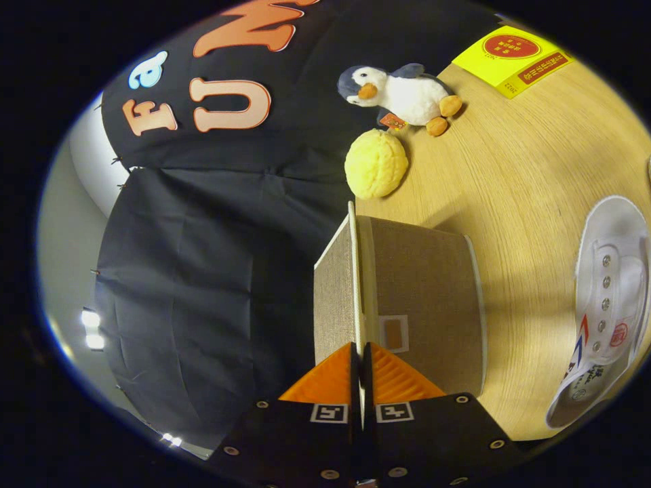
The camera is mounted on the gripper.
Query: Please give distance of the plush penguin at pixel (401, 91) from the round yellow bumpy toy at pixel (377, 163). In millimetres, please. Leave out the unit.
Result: 170
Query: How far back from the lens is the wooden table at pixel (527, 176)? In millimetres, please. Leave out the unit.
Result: 169
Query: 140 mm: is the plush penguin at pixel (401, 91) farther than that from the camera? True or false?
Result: True
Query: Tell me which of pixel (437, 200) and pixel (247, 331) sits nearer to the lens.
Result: pixel (437, 200)
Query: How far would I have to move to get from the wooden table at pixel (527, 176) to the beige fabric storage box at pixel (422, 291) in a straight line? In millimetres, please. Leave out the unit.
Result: 207
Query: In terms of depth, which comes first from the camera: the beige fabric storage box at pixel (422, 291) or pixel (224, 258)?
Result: beige fabric storage box at pixel (422, 291)
